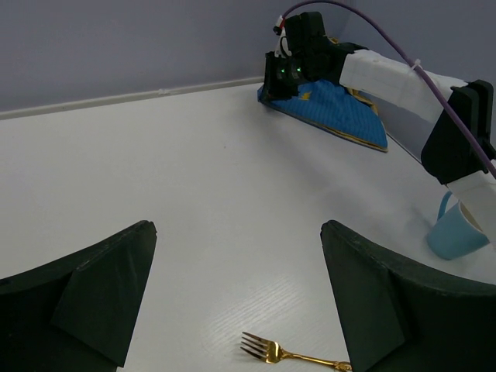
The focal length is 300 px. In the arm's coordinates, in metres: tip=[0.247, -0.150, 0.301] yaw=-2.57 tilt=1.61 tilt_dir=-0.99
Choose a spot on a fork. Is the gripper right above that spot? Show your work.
Fork: pixel (266, 350)
Going straight down, the gripper lands at: (191, 361)
Gap right in the picture ~ 0.093 m
Gap up in the picture ~ 0.016 m
Picture right, in the arm's axes = (cos(yaw), sin(yaw)) = (cos(-2.57), sin(-2.57)) = (-0.841, -0.541)
Picture up, in the arm's axes = (-sin(yaw), cos(yaw)) = (0.541, -0.841)
Move = gap right * picture right + gap up * picture up = 0.093 * (-0.841, -0.541) + 0.016 * (0.541, -0.841) = (-0.070, -0.064) m
Target = tip + move = (0.247, -0.150) + (-0.070, -0.064) = (0.177, -0.214) m
Distance to move = sqrt((-0.070)**2 + (-0.064)**2) = 0.095 m
Lined up (within 0.02 m)? 0.095 >= 0.02, so no
